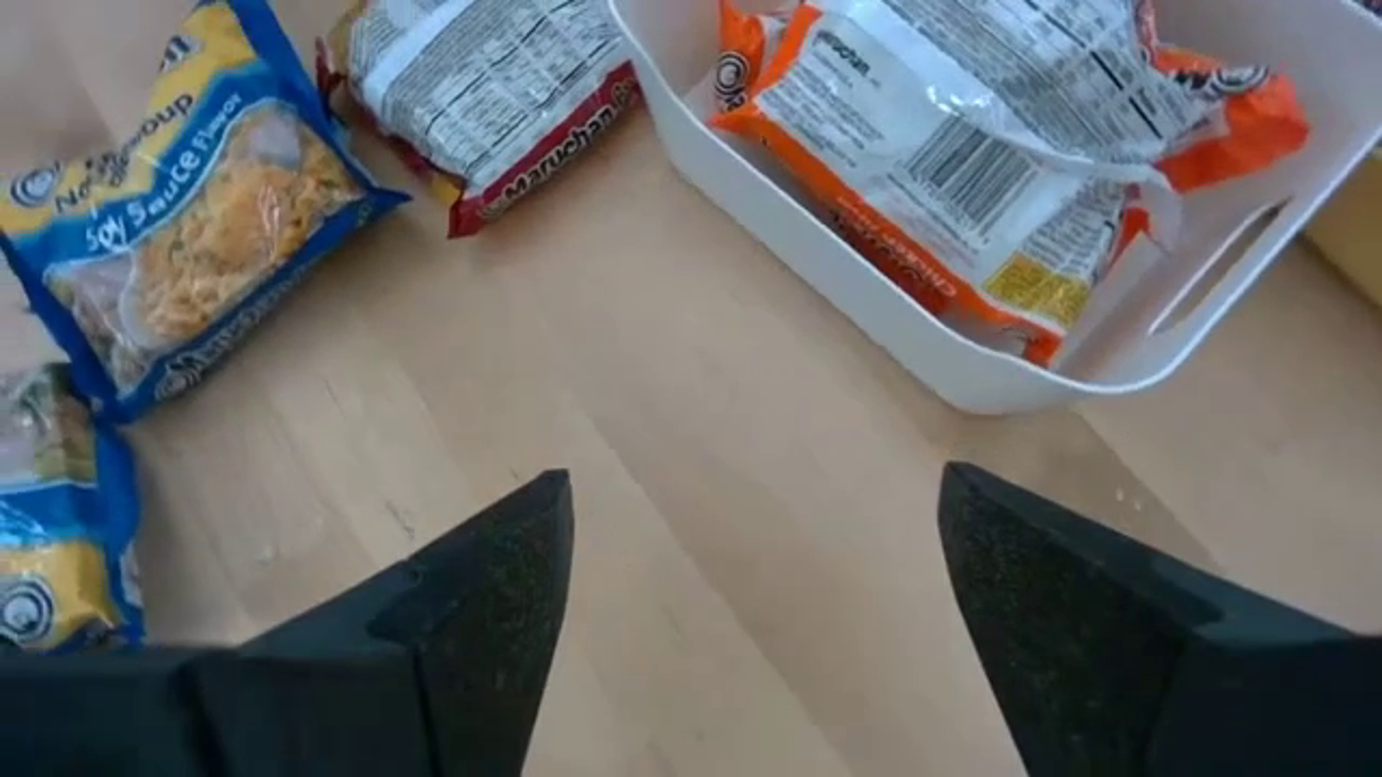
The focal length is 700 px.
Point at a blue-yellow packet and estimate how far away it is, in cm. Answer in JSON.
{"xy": [169, 229], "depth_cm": 25.5}
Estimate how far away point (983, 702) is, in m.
0.238
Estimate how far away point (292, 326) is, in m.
0.287
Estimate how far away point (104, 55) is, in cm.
32.4
